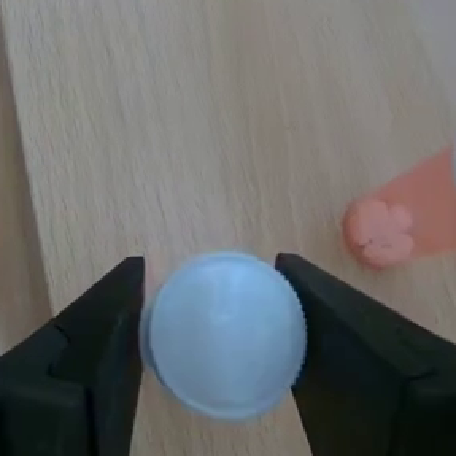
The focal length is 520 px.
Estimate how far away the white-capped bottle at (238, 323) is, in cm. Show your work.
True size ~ 2.6 cm
Edges: (173, 393), (283, 275)
Size in pixels = sqrt((283 - 173)**2 + (393 - 275)**2) = 161 px
Depth = focal length * true size / size in pixels = 520 * 2.6 / 161 = 8.4 cm
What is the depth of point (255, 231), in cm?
15.2
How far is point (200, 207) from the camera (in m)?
0.152
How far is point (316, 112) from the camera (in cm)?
16.5
